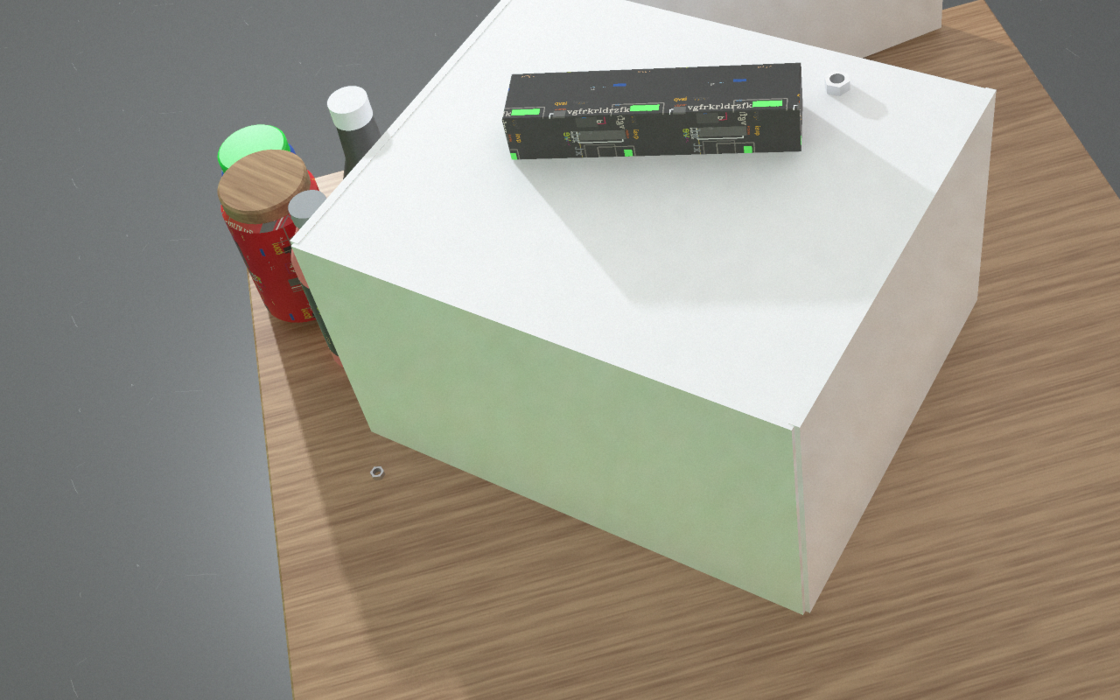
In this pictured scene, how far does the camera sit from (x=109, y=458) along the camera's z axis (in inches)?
82.53

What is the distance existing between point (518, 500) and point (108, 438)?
3.839 ft

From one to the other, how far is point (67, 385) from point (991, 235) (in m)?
1.470

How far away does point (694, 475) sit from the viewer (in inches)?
37.85

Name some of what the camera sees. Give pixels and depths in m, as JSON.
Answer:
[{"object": "jar", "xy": [268, 226], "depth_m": 1.182}]

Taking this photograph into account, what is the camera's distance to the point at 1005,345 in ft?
3.755

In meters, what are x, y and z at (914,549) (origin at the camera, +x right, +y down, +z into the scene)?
(0.250, 0.140, 1.046)

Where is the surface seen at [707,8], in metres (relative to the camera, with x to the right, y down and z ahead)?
(0.126, -0.291, 1.263)

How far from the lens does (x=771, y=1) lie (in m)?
1.284

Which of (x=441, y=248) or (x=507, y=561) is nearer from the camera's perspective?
(x=441, y=248)

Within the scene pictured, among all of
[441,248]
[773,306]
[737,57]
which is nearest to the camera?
[773,306]

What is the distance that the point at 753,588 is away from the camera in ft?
3.401

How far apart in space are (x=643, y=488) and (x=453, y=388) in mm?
154

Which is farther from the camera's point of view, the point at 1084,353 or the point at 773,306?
the point at 1084,353

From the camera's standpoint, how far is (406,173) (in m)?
1.050

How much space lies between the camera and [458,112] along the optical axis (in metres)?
1.083

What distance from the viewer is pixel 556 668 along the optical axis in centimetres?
103.1

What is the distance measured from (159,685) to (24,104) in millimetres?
1255
